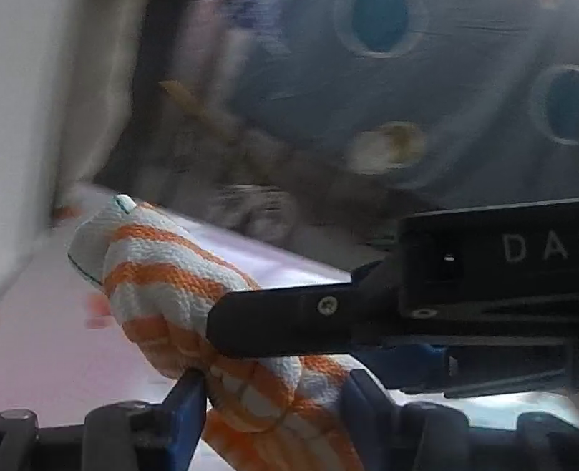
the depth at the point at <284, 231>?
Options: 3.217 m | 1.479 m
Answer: 1.479 m
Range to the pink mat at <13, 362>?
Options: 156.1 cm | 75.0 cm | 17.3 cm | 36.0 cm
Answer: 36.0 cm
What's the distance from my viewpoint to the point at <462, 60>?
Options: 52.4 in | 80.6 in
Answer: 52.4 in
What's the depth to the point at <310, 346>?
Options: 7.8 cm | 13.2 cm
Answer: 13.2 cm
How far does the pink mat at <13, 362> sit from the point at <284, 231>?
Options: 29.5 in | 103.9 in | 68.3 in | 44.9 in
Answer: 44.9 in
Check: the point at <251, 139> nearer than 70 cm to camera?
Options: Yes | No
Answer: No
